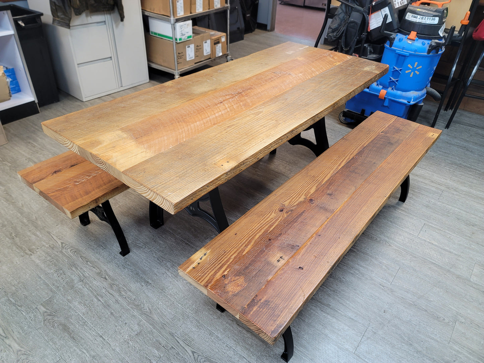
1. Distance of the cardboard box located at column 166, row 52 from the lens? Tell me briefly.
The cardboard box located at column 166, row 52 sits about 4.0 m away.
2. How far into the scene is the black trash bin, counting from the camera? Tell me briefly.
Depth: 3.5 m.
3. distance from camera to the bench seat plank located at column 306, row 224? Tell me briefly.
I'd estimate 2.1 m.
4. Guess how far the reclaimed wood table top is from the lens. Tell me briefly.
The camera is 2.3 m from the reclaimed wood table top.
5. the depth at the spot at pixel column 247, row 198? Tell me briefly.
Its depth is about 2.9 m.
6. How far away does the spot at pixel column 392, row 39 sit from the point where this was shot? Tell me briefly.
Approximately 3.3 m.
